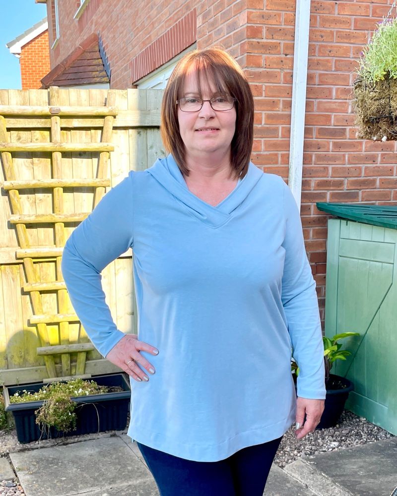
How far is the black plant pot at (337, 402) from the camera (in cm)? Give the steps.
Endpoints: (342, 377), (321, 429)
True size: about 37.5 cm
Size in pixels = sqrt((342 - 321)^2 + (429 - 377)^2) = 56 px
Focal length: about 520 px
Distance from the camera = focal length * true size / size in pixels = 520 * 37.5 / 56 = 348.2 cm
